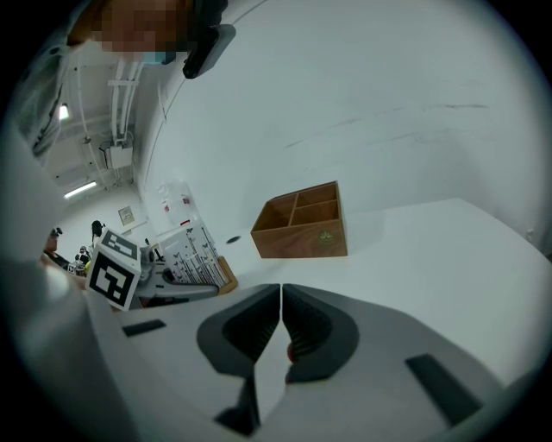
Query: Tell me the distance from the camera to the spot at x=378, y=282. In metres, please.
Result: Its depth is about 0.142 m.
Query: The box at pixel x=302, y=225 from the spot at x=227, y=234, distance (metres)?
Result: ~1.000 m
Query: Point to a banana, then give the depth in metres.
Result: This image doesn't seem to have a banana in it.
